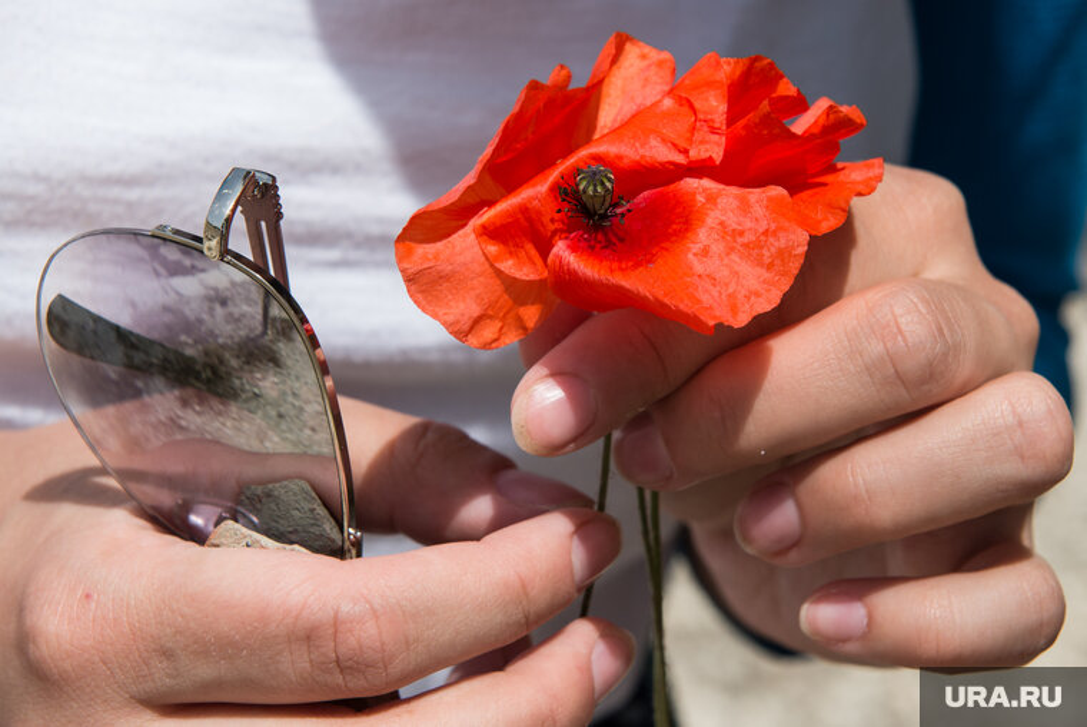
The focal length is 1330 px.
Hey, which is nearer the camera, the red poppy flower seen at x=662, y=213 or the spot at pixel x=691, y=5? It's the red poppy flower seen at x=662, y=213.
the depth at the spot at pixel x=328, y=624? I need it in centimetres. Estimated at 21.1 centimetres.
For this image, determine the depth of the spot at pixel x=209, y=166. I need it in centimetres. I'd estimate 27.6 centimetres.
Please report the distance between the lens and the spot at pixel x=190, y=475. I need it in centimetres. Roughly 23.6 centimetres from the viewpoint.
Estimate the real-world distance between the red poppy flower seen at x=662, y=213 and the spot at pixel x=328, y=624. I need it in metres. That's roughly 0.083 metres.
